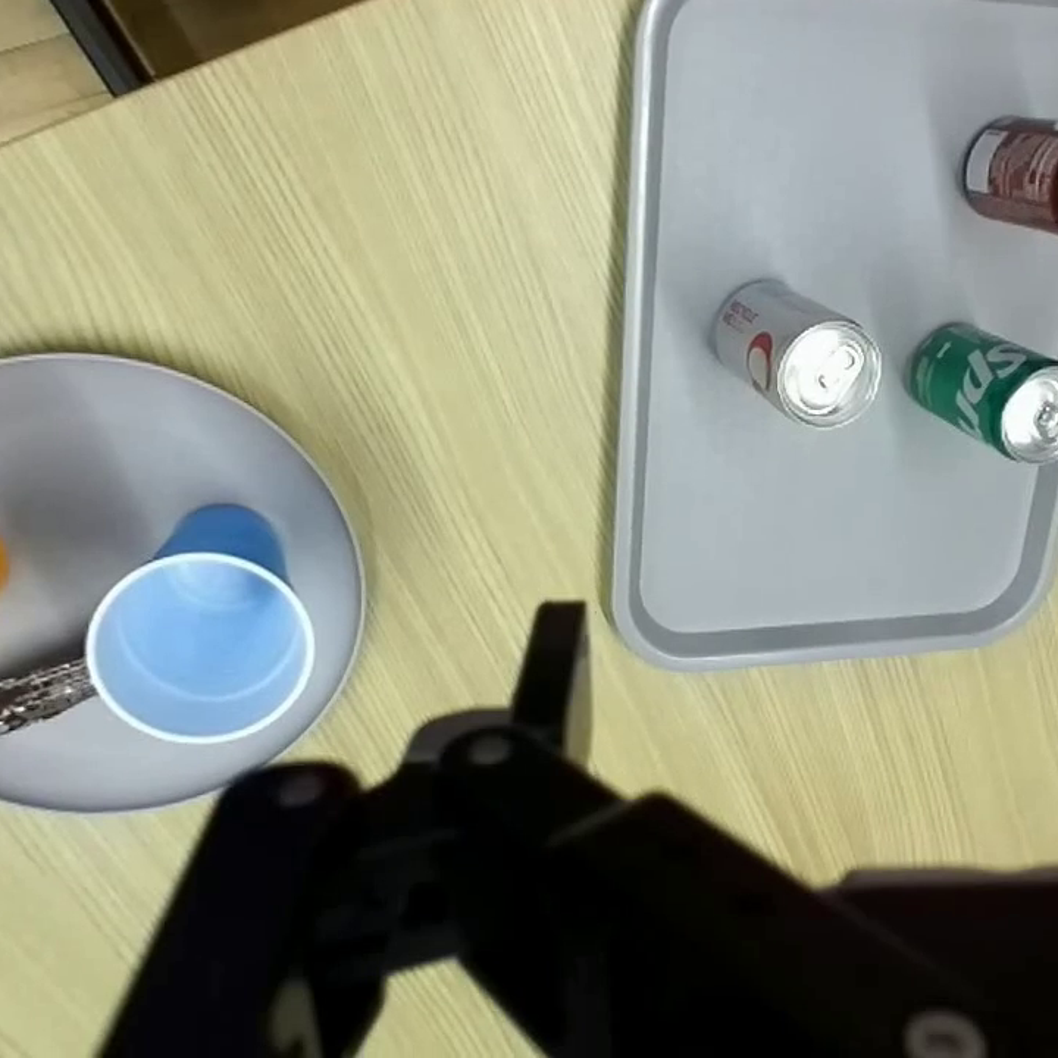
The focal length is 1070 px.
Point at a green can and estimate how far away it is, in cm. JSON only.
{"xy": [997, 390], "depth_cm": 56.6}
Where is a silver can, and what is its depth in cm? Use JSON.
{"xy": [797, 354], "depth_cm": 51.4}
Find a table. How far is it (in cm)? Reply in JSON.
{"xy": [432, 322], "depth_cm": 56.9}
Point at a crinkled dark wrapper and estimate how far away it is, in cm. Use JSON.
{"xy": [21, 707], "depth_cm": 55.7}
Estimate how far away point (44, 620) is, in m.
0.568
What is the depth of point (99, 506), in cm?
55.5
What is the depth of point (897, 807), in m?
0.781
